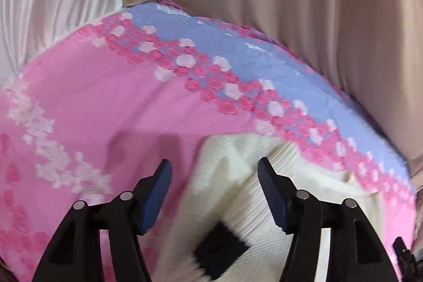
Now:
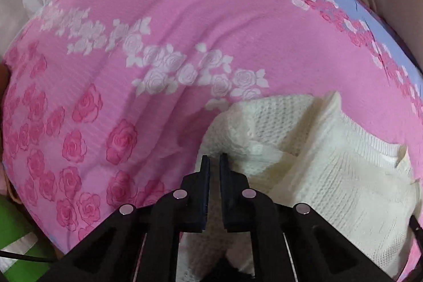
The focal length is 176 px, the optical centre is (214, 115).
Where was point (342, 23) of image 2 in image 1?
[307, 137]
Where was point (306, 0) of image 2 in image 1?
[272, 119]
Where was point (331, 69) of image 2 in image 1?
hidden
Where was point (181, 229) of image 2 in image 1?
on the gripper
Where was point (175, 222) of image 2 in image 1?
on the gripper
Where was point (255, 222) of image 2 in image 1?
on the gripper
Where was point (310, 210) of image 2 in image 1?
on the gripper
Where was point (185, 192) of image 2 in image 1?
on the gripper
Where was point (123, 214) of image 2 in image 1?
on the gripper
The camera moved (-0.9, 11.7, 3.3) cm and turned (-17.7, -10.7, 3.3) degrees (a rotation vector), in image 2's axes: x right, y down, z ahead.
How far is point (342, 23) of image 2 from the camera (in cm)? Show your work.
In image 1: (307, 137)
Lens distortion: too large to triangulate
Depth: about 23.3 cm
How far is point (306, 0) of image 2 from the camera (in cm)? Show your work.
In image 1: (272, 119)
Lens distortion: too large to triangulate
Depth: about 23.4 cm
